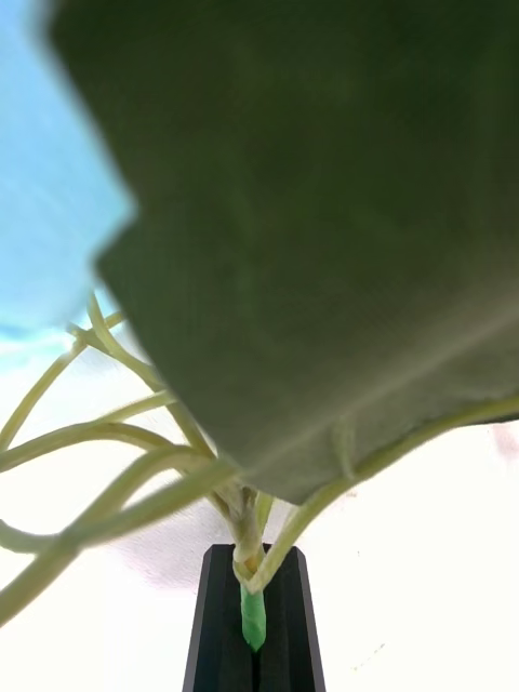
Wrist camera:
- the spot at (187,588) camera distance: 11.0cm
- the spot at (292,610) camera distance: 8.6cm
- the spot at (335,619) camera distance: 11.3cm
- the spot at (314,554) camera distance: 11.1cm
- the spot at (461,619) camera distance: 11.5cm
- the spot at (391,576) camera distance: 11.2cm
